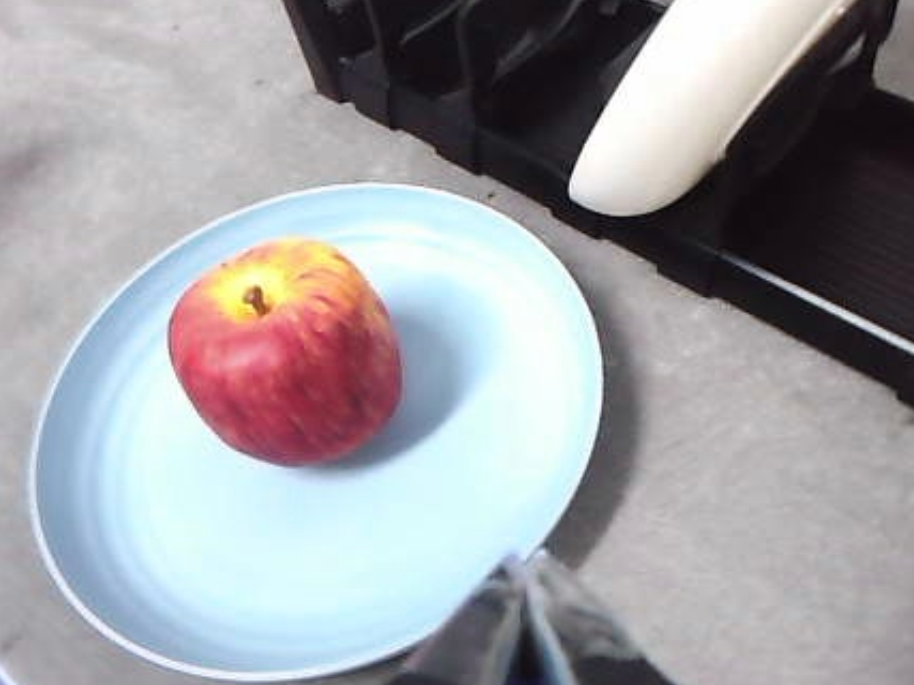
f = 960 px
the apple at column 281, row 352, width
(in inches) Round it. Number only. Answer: 3
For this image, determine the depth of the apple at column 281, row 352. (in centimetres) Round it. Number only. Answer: 29
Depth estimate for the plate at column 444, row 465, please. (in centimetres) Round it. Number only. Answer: 33
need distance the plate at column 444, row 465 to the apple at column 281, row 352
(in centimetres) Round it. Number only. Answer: 7
